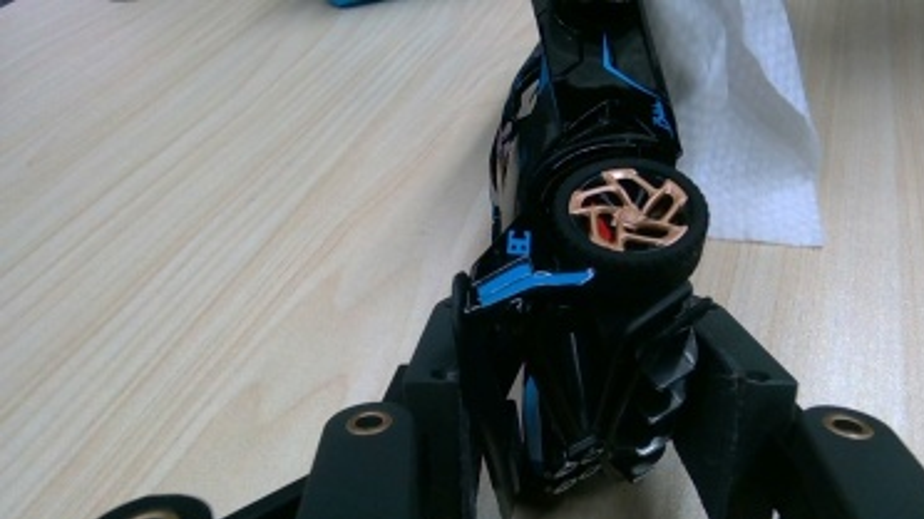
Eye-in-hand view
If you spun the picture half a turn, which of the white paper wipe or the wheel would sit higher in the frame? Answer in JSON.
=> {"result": "the wheel"}
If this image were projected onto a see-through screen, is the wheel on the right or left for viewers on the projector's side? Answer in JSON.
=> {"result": "right"}
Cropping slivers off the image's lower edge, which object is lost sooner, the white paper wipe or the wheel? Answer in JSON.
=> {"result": "the wheel"}
